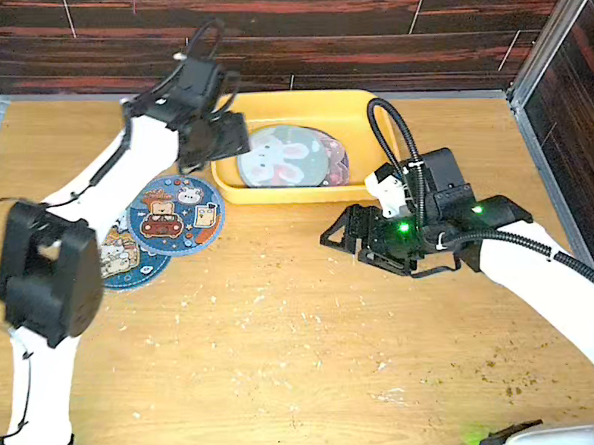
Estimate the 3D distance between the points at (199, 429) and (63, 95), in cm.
76.6
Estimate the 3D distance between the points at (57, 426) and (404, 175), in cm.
51.5
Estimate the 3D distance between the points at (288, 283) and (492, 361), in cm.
33.5
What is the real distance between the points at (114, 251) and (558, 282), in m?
0.693
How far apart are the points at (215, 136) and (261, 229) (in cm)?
26.7
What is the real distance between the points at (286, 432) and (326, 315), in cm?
18.8
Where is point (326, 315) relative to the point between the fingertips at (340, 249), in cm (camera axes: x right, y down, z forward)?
-1.0, 12.1, 6.6
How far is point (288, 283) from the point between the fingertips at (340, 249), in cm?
14.9
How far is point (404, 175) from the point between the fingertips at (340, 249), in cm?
19.2
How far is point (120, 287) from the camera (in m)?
0.939
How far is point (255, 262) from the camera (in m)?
0.979
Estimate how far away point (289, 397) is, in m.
0.830
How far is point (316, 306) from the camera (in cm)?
92.7
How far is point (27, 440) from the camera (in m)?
0.623
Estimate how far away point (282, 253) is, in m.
0.978
